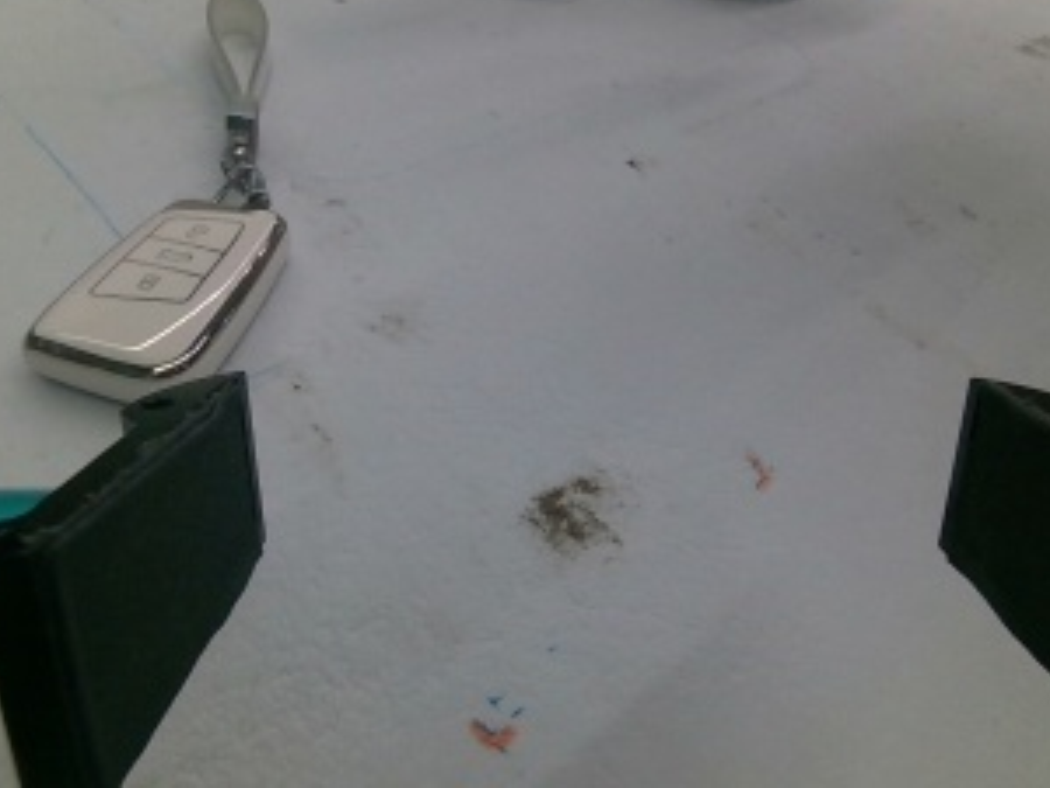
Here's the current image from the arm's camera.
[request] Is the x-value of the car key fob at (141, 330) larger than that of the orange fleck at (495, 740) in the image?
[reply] No
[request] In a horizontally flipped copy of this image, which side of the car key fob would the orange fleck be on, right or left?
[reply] Left
